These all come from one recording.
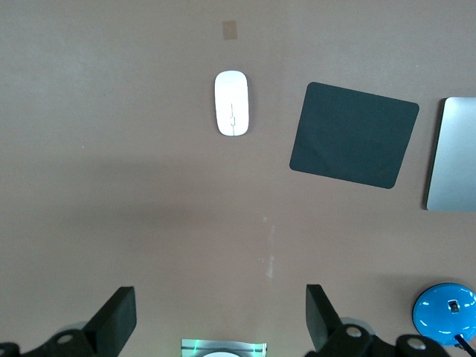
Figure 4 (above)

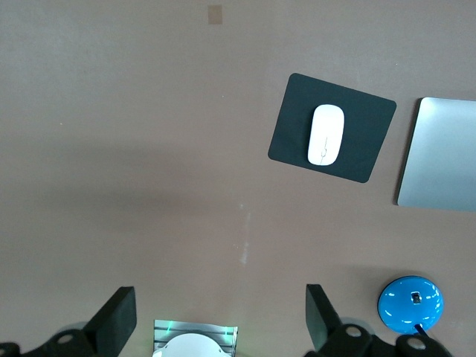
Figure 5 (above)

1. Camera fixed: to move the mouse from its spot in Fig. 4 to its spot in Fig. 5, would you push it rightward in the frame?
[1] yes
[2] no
[1] yes
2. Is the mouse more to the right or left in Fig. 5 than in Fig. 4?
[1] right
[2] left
[1] right
